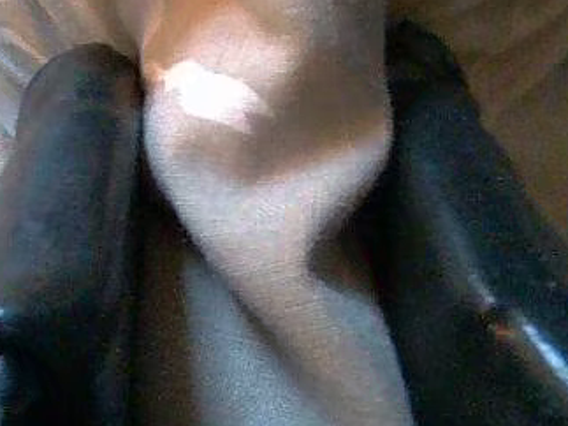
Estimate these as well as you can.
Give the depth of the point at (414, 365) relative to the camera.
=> 6.4 cm
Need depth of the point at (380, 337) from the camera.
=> 6.5 cm
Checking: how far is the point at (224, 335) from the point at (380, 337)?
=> 1.4 cm
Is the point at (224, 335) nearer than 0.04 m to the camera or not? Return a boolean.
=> false
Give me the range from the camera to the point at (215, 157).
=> 6.4 cm
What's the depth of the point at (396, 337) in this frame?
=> 6.6 cm
